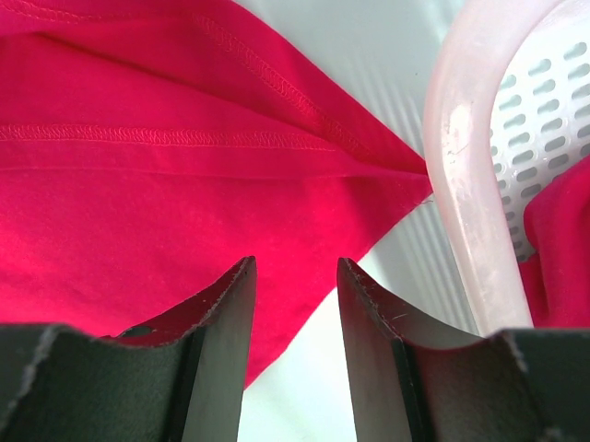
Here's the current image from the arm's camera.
the cloth located at x=177, y=145 left-right relation to gripper = left
viewer distance to the cloth located at x=177, y=145 (cm) = 17.2
